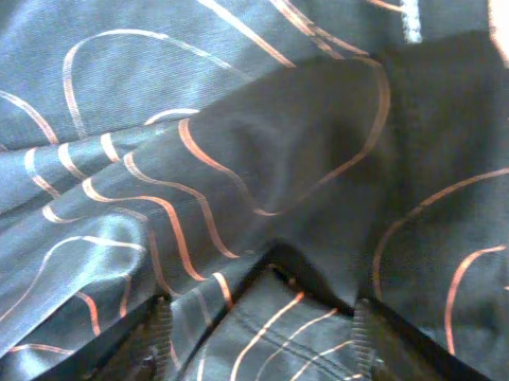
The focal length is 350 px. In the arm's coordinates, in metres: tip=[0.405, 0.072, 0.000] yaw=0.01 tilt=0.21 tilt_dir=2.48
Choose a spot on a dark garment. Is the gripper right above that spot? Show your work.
Dark garment: at (299, 234)
Where the gripper would land: (264, 305)
Offset right in the picture ≈ 0.009 m
Offset up in the picture ≈ 0.023 m
Picture right, in the arm's axes = (cos(yaw), sin(yaw)) = (cos(0.01), sin(0.01)) = (1.000, 0.010)
Picture up, in the arm's axes = (-sin(yaw), cos(yaw)) = (-0.010, 1.000)
Move = offset right × picture right + offset up × picture up = 0.009 × (1.000, 0.010) + 0.023 × (-0.010, 1.000) = (0.009, 0.023) m
New position = tip + move = (0.405, 0.072) + (0.009, 0.023) = (0.414, 0.095) m
Length of the move = √(0.009² + 0.023²) = 0.025 m
Lined up (within 0.02 m)? 0.025 ≥ 0.02, so no
